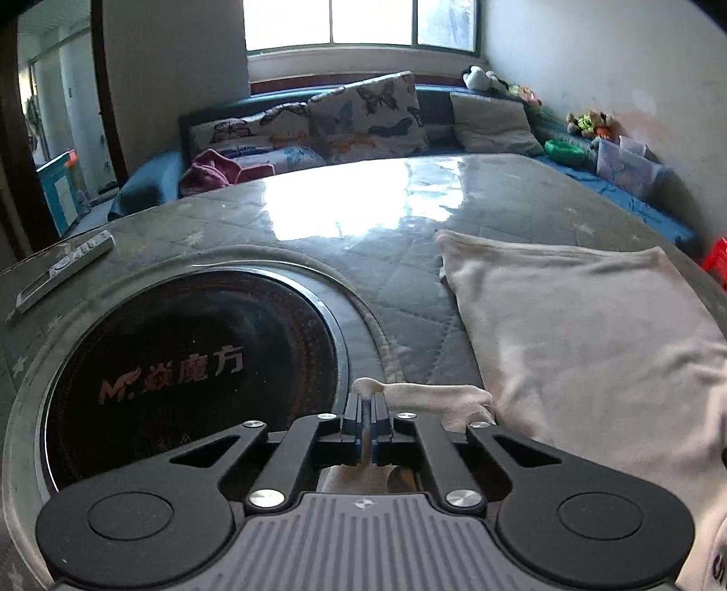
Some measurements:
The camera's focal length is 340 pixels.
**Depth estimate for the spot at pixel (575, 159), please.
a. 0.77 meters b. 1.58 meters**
b

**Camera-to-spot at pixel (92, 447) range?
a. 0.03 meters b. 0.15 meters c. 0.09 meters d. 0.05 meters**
b

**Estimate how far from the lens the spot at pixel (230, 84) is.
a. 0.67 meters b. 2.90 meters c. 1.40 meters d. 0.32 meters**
c

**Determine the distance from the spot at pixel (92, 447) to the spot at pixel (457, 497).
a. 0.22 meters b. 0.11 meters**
a

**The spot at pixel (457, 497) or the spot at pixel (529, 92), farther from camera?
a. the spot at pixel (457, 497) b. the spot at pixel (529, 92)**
b

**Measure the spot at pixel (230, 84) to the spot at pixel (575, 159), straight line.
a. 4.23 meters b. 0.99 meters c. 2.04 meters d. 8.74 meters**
c

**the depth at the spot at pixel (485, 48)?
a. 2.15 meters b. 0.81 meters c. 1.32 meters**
a

